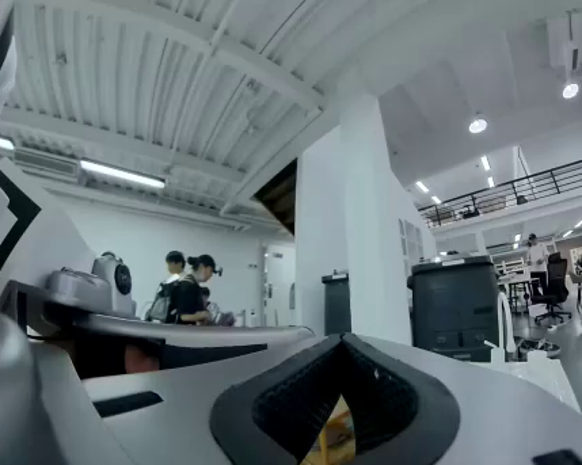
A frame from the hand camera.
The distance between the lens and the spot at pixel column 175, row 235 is 388 cm.
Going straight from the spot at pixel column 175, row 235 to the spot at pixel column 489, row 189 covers 764 cm.
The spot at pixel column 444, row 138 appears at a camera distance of 411 cm.
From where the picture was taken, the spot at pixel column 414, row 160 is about 494 cm away.
